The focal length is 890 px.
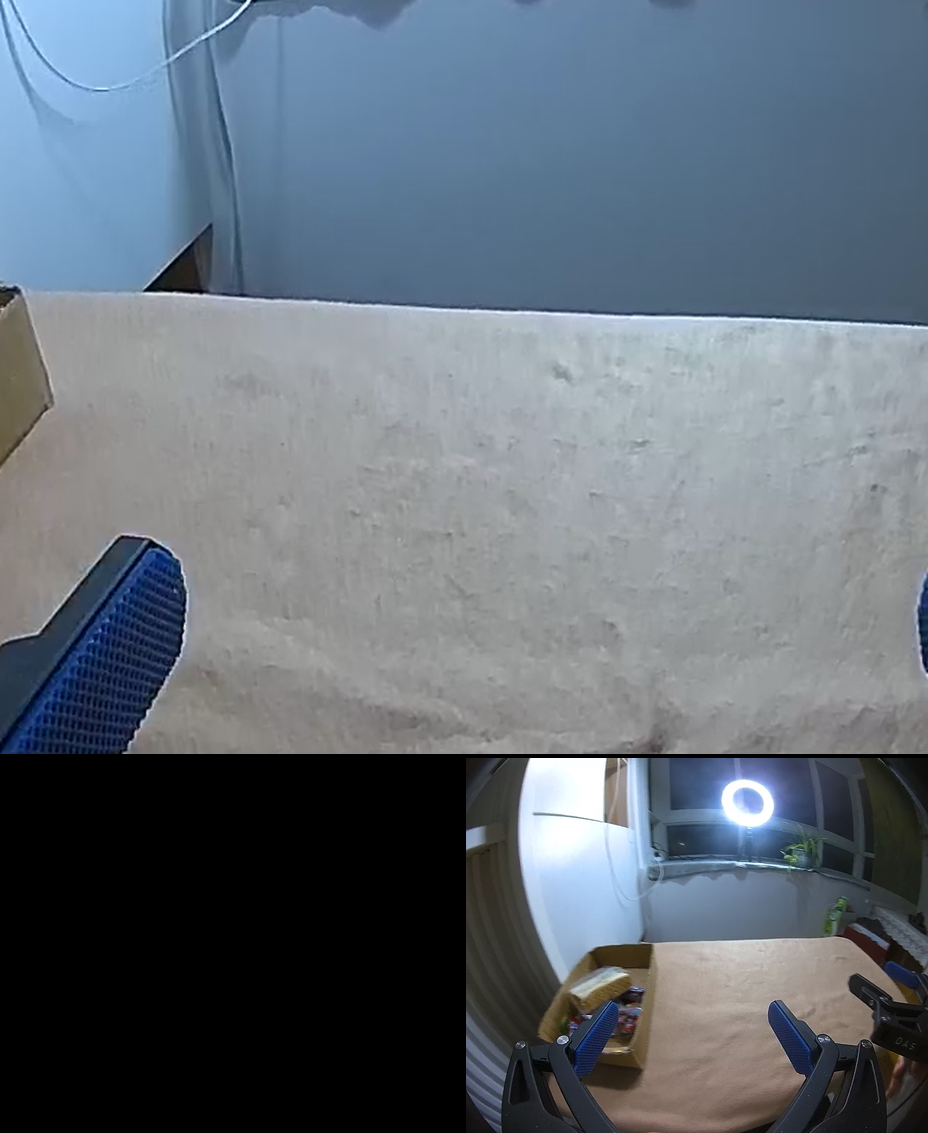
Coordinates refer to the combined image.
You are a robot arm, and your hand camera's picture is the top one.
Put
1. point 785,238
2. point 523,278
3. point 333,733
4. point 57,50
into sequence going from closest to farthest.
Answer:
point 333,733
point 57,50
point 785,238
point 523,278

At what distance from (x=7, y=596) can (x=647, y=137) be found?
0.70m

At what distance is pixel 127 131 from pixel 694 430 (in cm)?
62.7

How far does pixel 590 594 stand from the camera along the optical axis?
313 millimetres

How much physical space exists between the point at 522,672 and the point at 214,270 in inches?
31.59

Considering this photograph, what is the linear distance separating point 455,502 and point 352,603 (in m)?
0.07

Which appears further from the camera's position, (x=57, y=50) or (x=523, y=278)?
(x=523, y=278)

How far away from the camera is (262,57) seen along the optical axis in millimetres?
854

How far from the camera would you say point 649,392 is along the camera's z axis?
41.8 centimetres

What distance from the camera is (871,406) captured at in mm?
393

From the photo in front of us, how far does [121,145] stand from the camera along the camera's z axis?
77.0cm

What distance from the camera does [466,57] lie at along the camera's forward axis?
32.22 inches

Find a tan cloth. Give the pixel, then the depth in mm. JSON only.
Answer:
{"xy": [612, 483], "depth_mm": 364}

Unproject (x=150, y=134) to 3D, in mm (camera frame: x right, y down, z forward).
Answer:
(-312, -233, 821)

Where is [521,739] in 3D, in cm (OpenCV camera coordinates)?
(1.6, 11.2, 26.1)

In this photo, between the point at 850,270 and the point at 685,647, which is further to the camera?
the point at 850,270

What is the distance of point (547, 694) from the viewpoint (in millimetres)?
275

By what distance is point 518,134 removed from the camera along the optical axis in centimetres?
84.6
